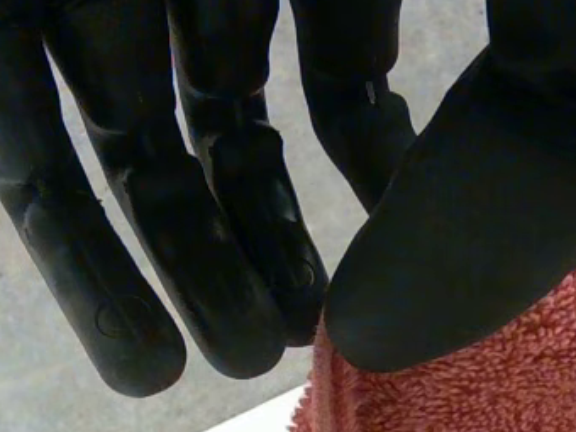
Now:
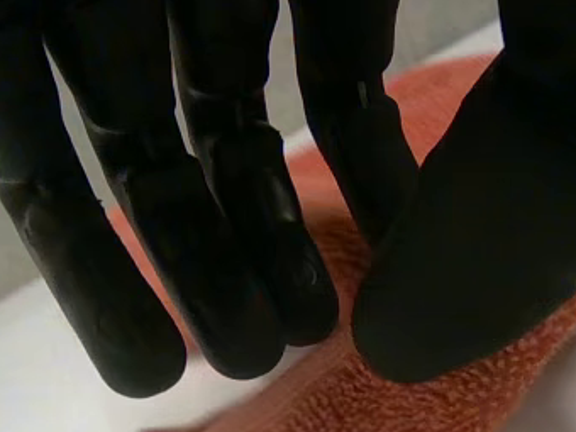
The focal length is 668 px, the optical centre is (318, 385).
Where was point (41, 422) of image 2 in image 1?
out of view
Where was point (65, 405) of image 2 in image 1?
out of view
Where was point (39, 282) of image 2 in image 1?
out of view
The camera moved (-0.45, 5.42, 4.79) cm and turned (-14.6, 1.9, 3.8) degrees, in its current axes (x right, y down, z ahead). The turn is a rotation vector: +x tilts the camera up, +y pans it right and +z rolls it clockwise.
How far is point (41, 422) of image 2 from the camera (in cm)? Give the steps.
Same point in image 1: out of view, so can't triangulate
Depth ≈ 29.4 cm
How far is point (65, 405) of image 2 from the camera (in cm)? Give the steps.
Same point in image 1: out of view, so can't triangulate
Depth ≈ 29.8 cm
